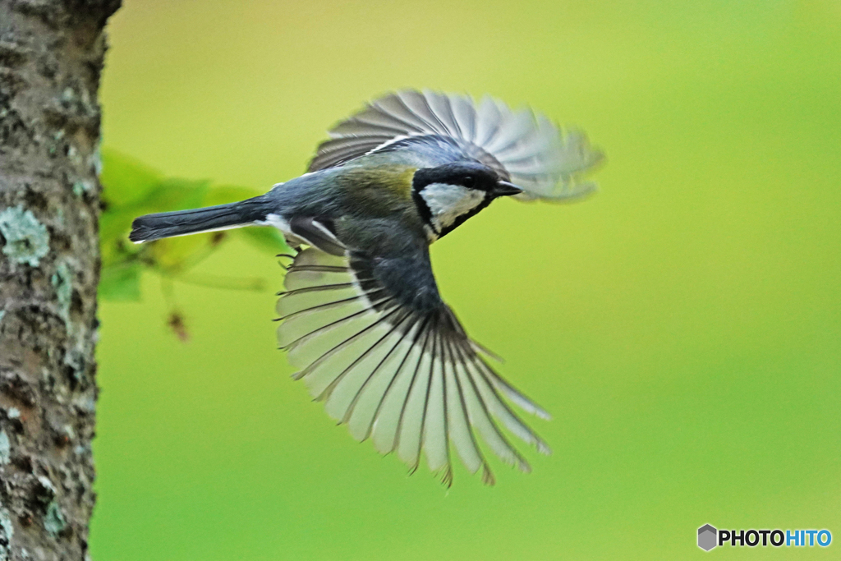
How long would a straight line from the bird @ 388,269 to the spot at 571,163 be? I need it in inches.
It comes to 4.6 inches.

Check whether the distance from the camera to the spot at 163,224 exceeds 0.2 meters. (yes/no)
Yes

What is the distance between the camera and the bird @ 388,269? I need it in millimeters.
The camera is 415 millimeters from the bird @ 388,269.

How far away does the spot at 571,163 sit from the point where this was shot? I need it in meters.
I'd say 0.493 meters.

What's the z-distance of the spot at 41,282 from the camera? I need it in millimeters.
About 398 millimeters from the camera.

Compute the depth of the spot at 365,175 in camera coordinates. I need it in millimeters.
Approximately 444 millimeters.

